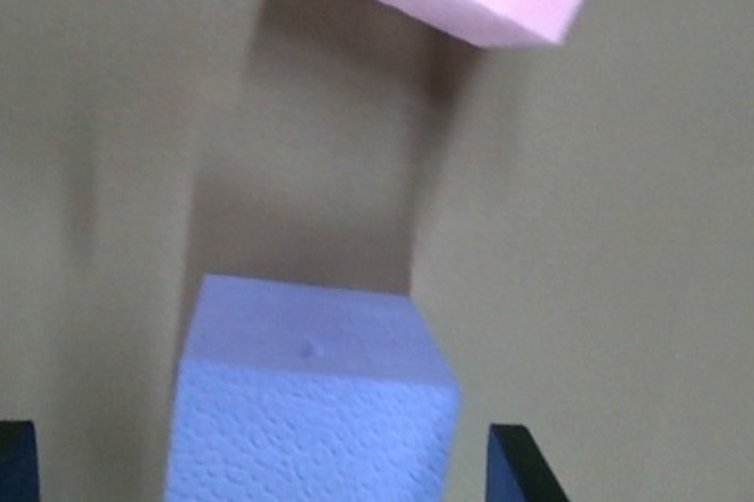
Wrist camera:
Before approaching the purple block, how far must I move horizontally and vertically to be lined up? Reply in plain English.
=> 10 mm to the right and 3 mm down, roughly.
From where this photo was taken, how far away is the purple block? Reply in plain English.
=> Roughly 166 mm from the viewpoint.
